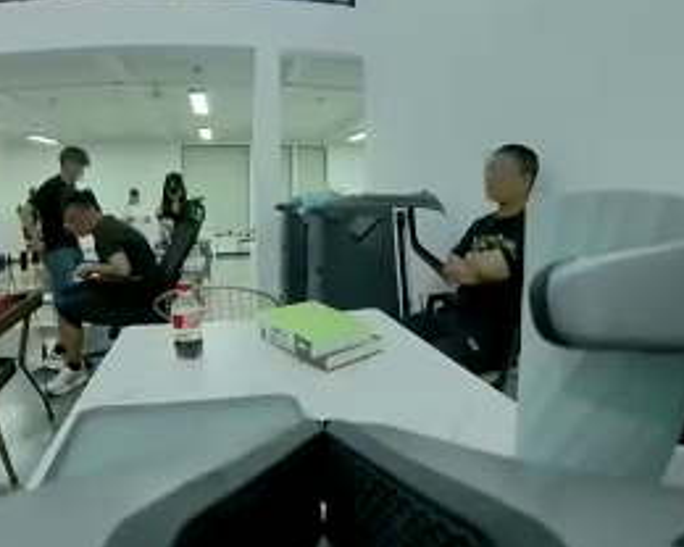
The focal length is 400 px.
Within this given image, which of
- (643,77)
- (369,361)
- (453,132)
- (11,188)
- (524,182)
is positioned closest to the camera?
(369,361)

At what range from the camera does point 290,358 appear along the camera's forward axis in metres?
0.821

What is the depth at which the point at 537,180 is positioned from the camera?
1537 mm

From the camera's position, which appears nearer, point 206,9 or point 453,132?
point 453,132

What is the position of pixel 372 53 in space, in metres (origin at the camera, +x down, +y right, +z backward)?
(-1.830, 0.273, -3.005)

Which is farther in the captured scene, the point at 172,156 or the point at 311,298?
the point at 172,156

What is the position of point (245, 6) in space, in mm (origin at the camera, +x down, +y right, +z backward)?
(-2254, -797, -2838)

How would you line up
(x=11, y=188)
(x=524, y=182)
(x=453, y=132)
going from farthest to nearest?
(x=11, y=188) → (x=453, y=132) → (x=524, y=182)

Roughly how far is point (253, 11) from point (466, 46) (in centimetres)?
200.8

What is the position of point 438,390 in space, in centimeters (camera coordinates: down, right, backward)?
(20.9, 17.0, -69.5)

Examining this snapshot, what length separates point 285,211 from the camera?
2.656 metres

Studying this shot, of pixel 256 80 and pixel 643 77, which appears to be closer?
pixel 643 77

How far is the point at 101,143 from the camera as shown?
19.165 feet

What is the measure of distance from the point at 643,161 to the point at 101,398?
158.9 cm

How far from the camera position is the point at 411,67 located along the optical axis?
95.44 inches

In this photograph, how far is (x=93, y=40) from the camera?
254.4 cm

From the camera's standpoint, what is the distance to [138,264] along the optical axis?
2.120 meters

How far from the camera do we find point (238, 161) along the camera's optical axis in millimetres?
6465

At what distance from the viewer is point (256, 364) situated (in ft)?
2.594

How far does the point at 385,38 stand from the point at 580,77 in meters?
1.913

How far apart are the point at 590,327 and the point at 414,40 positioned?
2.770 meters

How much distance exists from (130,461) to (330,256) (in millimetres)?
1431

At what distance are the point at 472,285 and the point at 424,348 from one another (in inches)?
28.98
